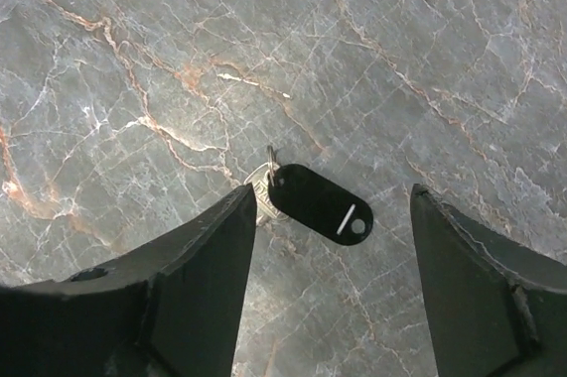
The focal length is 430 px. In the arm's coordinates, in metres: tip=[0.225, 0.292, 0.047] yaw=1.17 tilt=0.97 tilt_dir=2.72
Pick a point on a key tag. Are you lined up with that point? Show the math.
Key tag: at (306, 195)
Going straight down, the gripper lands at: (331, 191)
Offset right in the picture ≈ -0.011 m
Offset up in the picture ≈ -0.002 m
Picture right, in the arm's axes = (cos(yaw), sin(yaw)) = (cos(1.17), sin(1.17)) = (0.390, 0.921)
Picture up, in the arm's axes = (-sin(yaw), cos(yaw)) = (-0.921, 0.390)
Move = offset right * picture right + offset up * picture up = -0.011 * (0.390, 0.921) + (-0.002) * (-0.921, 0.390) = (-0.002, -0.011) m
New position = tip + move = (0.225, 0.292) + (-0.002, -0.011) = (0.223, 0.281) m
Length of the move = sqrt((-0.002)^2 + (-0.011)^2) = 0.011 m
Lined up (within 0.02 m)? 0.011 < 0.02, so yes
